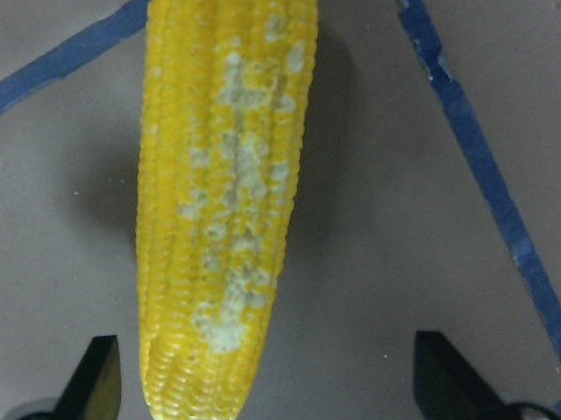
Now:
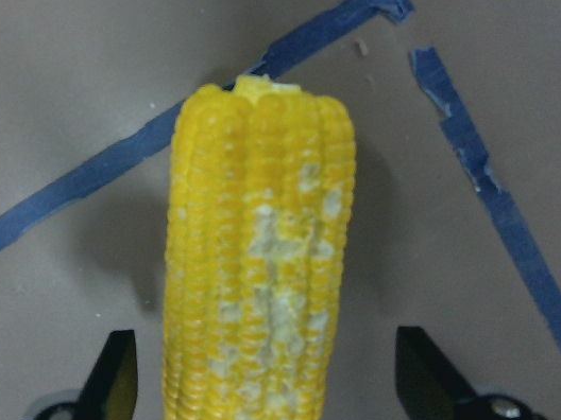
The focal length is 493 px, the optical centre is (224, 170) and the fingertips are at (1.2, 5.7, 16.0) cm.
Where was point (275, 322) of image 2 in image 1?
[241, 169]
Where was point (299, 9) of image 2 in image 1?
out of view
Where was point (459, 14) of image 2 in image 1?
out of view
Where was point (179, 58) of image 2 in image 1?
out of view
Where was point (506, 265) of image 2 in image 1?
[454, 152]
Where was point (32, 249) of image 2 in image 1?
[13, 127]
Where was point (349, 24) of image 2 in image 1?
out of view
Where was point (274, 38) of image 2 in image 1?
out of view
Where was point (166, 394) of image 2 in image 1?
[139, 250]
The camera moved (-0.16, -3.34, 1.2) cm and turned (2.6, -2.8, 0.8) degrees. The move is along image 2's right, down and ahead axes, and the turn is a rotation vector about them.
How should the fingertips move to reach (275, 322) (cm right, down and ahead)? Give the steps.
Match in image 1: (241, 169)
Lens distortion: small
Without the rotation = (241, 169) rotated by (-2.6, 2.8, -0.8) degrees = (265, 191)
Parallax in y = 191 - 322 = -131 px
Pixels from centre = 191 - 170 = 21 px
Depth = (focal length · move down - pixels from centre · move ahead) / parallax = (493 · (-3.34) - 21 · 1.2) / (-131) = (-1646.62 - 25.2) / (-131) = -1671.82 / (-131) = 12.8 cm
Right of the camera = (x - centre x) · depth / focal length = (275 - 224) · 12.8 / 493 = 1.3 cm
Down from the camera = (y - centre y) · depth / focal length = (322 - 170) · 12.8 / 493 = 3.9 cm
Offset = (right, down, depth) - fingertips = (1.3, 3.9, 12.8) - (1.2, 5.7, 16.0) = (0.1, -1.8, -3.2) cm
Between the fingers? no
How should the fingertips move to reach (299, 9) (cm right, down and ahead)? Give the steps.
Match in image 1: out of view, so can't triangulate
Depth by eye ≈ 15.7 cm
Right of the camera = (x - centre x) · depth / focal length = (299 - 224) · 15.7 / 493 = 2.4 cm
Down from the camera = (y - centre y) · depth / focal length = (9 - 170) · 15.7 / 493 = -5.1 cm
Offset = (right, down, depth) - fingertips = (2.4, -5.1, 15.7) - (1.2, 5.7, 16.0) = (1.2, -10.8, -0.3) cm
Between the fingers? no
